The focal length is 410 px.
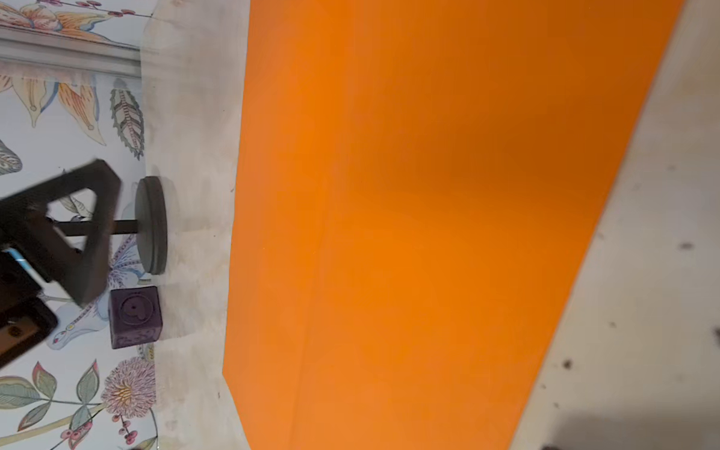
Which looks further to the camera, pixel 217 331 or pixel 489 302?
pixel 217 331

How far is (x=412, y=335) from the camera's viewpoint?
128mm

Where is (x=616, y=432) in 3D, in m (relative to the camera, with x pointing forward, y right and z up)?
(0.082, 0.052, -0.039)

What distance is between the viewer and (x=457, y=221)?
11.3 centimetres

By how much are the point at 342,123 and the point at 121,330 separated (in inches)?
17.52

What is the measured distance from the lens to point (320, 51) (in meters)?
0.168

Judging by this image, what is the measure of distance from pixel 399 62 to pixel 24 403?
0.671m

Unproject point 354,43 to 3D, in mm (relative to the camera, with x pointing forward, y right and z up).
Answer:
(150, -2, 61)

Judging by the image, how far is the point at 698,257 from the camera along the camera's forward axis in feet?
0.238

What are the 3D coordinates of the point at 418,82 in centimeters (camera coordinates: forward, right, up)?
(12.4, 1.7, 3.9)

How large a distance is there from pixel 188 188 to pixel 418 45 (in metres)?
0.286

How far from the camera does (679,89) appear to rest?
75 mm

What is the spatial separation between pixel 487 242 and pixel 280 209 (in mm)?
123

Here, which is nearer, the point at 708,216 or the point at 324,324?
the point at 708,216

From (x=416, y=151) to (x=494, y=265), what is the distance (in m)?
0.041

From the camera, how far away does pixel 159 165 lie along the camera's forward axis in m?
0.459

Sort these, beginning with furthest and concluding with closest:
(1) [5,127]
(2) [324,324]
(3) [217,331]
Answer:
(1) [5,127], (3) [217,331], (2) [324,324]

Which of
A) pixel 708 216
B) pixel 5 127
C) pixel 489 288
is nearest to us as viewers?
pixel 708 216

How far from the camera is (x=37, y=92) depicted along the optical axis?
0.512 meters

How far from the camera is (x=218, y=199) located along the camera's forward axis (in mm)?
286

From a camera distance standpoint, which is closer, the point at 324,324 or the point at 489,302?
the point at 489,302

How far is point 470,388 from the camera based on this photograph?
4.33 inches
